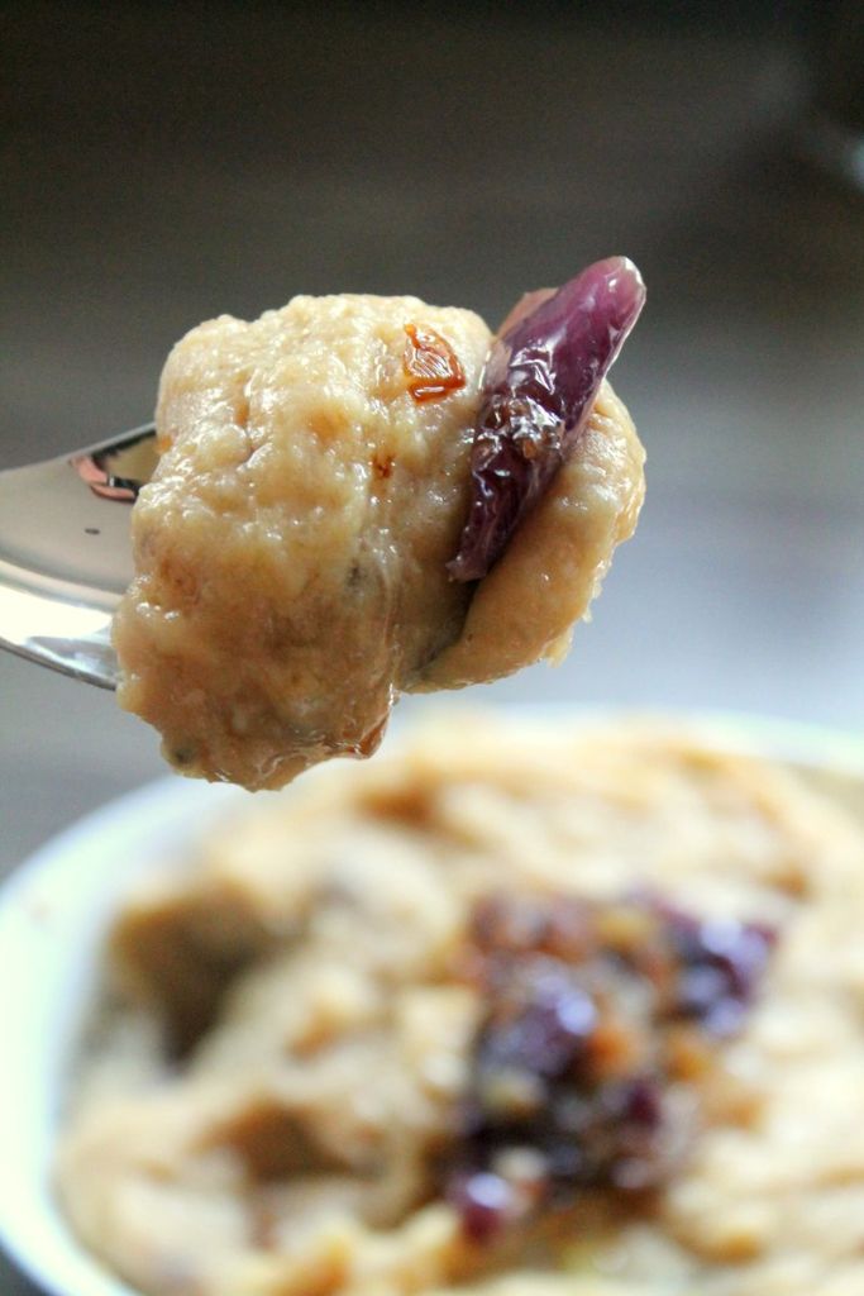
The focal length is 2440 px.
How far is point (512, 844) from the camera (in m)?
0.292
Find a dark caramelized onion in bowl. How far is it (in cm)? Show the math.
Pixel: (590, 1048)
Opposite edges: (468, 1238), (681, 911)
Span in the image = sqrt((681 - 468)^2 + (1238 - 911)^2) = 390 px
Physical span: about 4.1 cm
Depth = focal length * physical span / span in the image = 2440 * 4.1 / 390 = 25.7 cm
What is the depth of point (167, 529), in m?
0.175
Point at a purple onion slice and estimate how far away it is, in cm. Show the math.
Pixel: (540, 399)
Opposite edges: (454, 579), (610, 257)
Span in the image = sqrt((610 - 454)^2 + (579 - 257)^2) = 358 px
Physical span: about 2.6 cm
Depth = focal length * physical span / span in the image = 2440 * 2.6 / 358 = 17.7 cm
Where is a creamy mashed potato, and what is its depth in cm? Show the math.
Pixel: (339, 537)
Opposite edges: (122, 704), (604, 385)
Span in the image = sqrt((604 - 122)^2 + (704 - 385)^2) = 578 px
Physical span: about 4.2 cm
Depth = focal length * physical span / span in the image = 2440 * 4.2 / 578 = 17.7 cm
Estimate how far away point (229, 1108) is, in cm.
25.5
